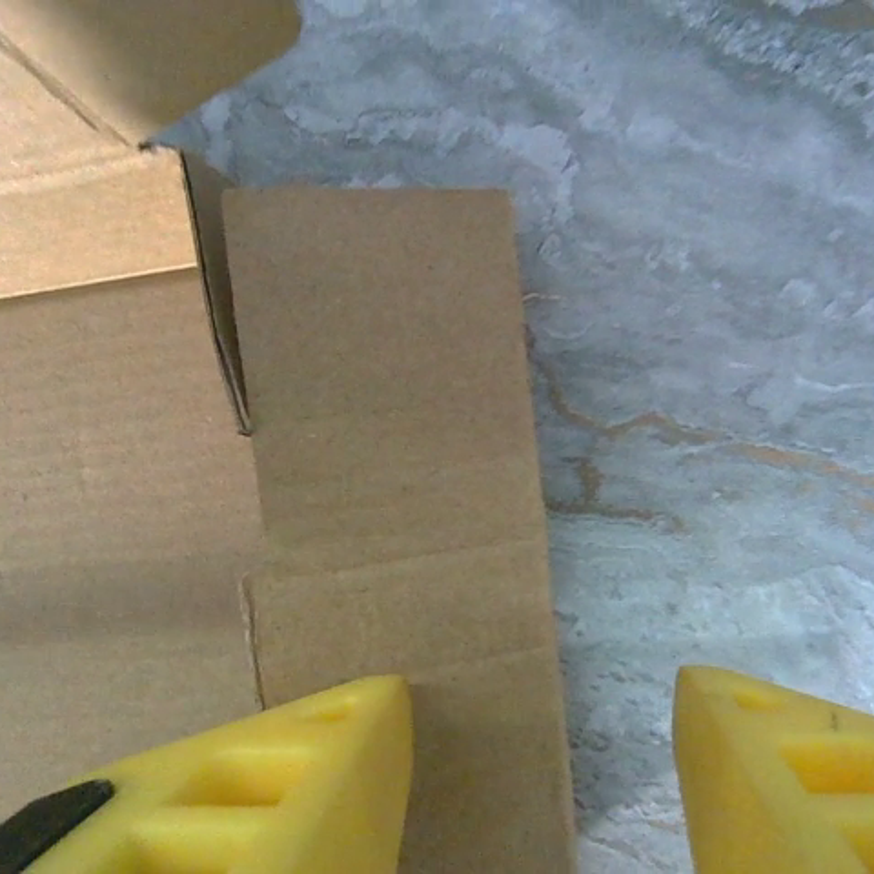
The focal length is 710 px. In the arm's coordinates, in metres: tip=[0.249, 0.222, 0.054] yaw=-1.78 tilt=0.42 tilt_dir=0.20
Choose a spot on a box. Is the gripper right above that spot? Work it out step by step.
Box: at (166, 572)
Where the gripper would land: (555, 677)
Gap right in the picture ≈ -0.080 m
Gap up in the picture ≈ 0.009 m
Picture right, in the arm's axes = (cos(yaw), sin(yaw)) = (cos(-1.78), sin(-1.78)) = (-0.208, -0.978)
Picture up, in the arm's axes = (-sin(yaw), cos(yaw)) = (0.978, -0.208)
Move = gap right * picture right + gap up * picture up = -0.080 * (-0.208, -0.978) + 0.009 * (0.978, -0.208) = (0.025, 0.076) m
New position = tip + move = (0.249, 0.222) + (0.025, 0.076) = (0.274, 0.298) m
Distance to move = sqrt(0.025^2 + 0.076^2) = 0.080 m
Lined up (within 0.02 m)? 0.080 >= 0.02, so no
